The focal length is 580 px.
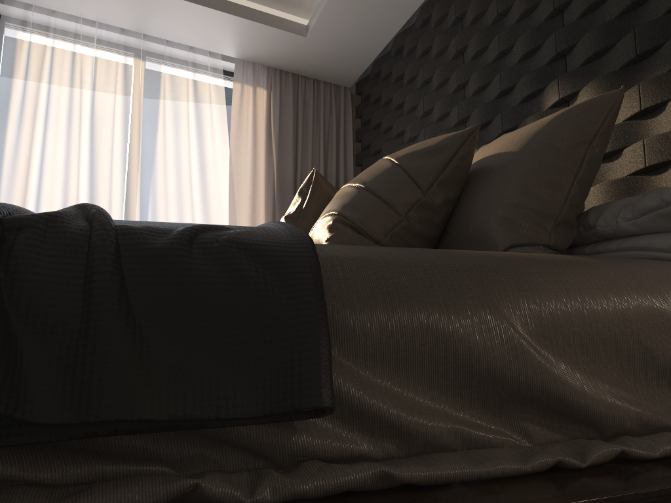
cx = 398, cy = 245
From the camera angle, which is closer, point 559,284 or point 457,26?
point 559,284

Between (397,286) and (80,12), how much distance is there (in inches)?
149

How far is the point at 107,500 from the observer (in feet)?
1.83

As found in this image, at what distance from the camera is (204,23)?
12.4 ft

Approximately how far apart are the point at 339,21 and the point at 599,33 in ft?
6.85

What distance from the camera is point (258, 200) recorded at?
13.6ft

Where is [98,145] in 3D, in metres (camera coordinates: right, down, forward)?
(-1.89, -0.63, 3.64)

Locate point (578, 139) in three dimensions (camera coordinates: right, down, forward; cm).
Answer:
(47, -27, 149)

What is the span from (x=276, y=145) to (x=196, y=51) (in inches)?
33.7

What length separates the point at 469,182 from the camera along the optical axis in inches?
63.7

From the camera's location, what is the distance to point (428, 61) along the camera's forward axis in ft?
11.7

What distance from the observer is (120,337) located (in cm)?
59

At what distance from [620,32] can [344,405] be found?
6.24 ft

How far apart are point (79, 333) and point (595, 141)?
129 centimetres

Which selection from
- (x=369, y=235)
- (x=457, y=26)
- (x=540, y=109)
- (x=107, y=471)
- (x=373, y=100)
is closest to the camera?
(x=107, y=471)

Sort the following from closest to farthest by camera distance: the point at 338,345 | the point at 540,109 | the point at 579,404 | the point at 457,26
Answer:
the point at 338,345 → the point at 579,404 → the point at 540,109 → the point at 457,26

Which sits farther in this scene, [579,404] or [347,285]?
[579,404]

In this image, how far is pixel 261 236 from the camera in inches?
30.1

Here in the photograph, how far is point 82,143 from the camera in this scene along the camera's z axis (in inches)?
145

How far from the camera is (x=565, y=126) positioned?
1.51 metres

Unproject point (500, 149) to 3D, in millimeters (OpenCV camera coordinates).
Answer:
(280, -263, 1578)

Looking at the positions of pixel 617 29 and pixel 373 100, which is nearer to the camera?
pixel 617 29

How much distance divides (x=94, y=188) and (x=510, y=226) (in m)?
3.10
